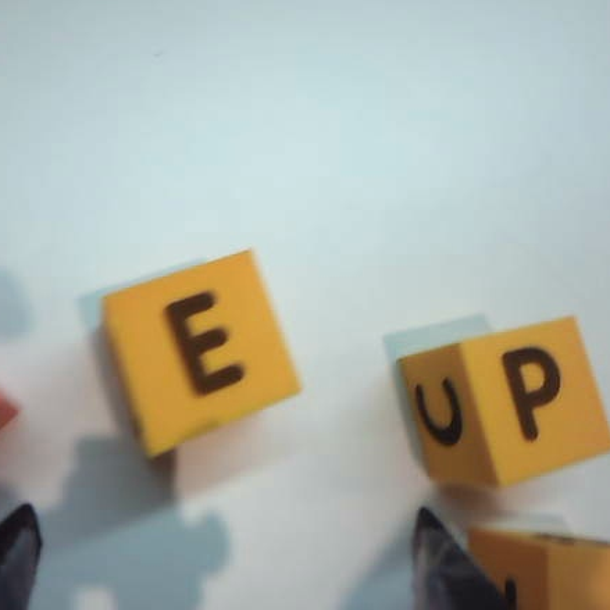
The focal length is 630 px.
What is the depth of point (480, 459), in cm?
22.0
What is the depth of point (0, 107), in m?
0.25
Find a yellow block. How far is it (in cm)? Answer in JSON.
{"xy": [200, 353], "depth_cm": 19.5}
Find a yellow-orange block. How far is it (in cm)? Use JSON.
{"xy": [543, 571], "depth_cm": 21.0}
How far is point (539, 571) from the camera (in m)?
0.21
